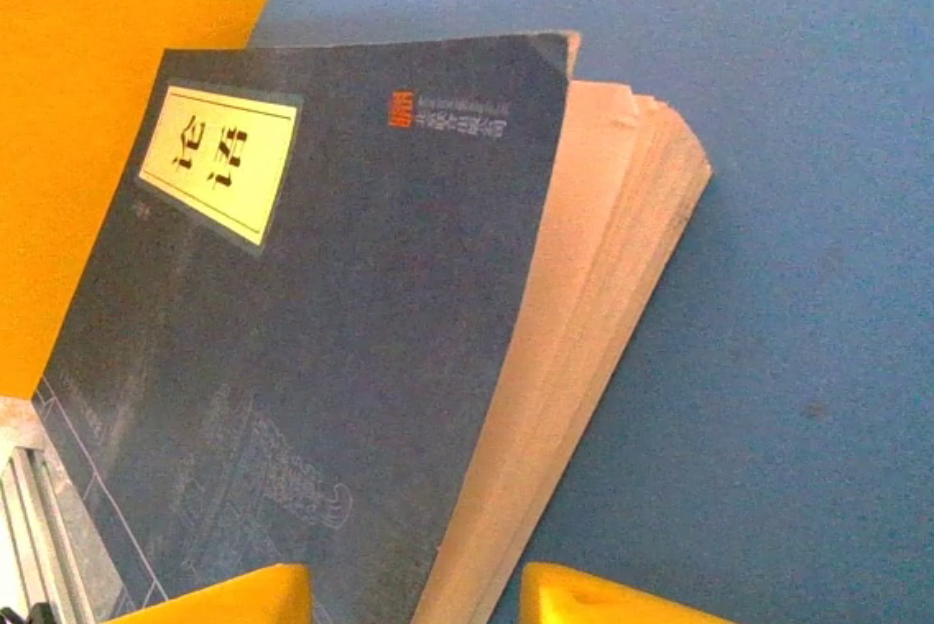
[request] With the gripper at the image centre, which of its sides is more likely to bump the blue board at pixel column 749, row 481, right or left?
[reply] Right.
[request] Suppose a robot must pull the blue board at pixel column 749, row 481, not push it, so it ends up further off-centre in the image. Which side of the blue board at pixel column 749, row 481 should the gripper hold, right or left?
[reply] Right.
